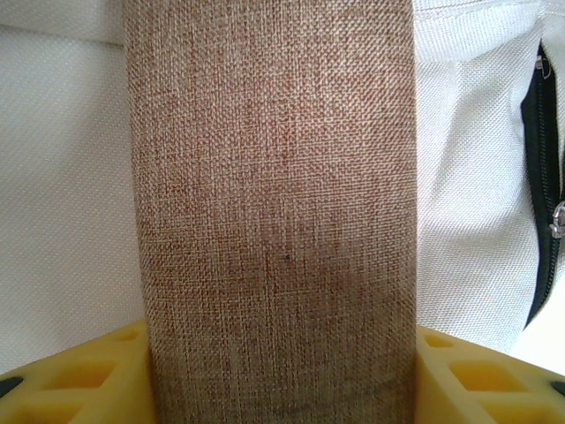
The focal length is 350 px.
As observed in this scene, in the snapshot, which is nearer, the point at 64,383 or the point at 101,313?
the point at 64,383

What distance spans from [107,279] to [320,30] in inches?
3.62

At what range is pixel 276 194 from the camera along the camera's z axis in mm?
72

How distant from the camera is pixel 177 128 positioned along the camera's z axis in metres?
0.07

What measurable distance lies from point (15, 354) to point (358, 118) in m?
0.12

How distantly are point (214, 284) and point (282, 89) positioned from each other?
0.04 metres

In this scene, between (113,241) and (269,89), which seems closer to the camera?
(269,89)

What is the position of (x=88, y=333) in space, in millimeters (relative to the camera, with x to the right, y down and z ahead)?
(-60, 37, 108)

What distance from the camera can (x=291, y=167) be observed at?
72 mm

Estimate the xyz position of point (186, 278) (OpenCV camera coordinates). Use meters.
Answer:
(-0.019, 0.013, 0.072)

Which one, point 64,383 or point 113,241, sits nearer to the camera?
point 64,383

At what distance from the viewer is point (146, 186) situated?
0.07 metres

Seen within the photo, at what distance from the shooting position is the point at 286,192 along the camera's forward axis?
2.82 inches

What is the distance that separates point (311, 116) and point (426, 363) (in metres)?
0.06

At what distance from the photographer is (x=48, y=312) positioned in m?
0.10

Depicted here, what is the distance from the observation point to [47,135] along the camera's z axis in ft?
0.32

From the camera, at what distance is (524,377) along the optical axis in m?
0.07

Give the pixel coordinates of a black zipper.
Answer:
[536,177]
